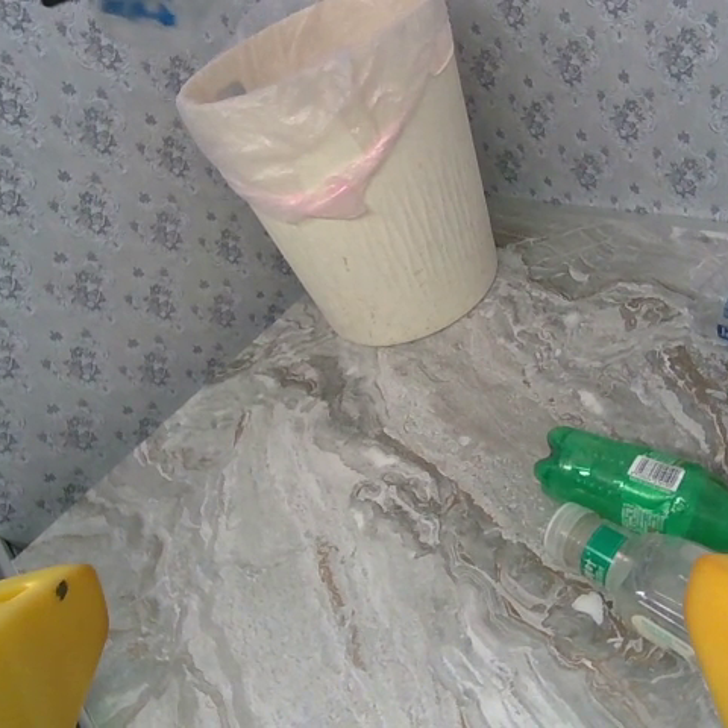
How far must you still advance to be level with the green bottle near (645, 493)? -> ~0.233 m.
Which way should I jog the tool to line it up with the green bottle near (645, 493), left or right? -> Right.
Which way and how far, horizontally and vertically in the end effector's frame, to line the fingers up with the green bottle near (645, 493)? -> 0.162 m to the right; 0.161 m down.
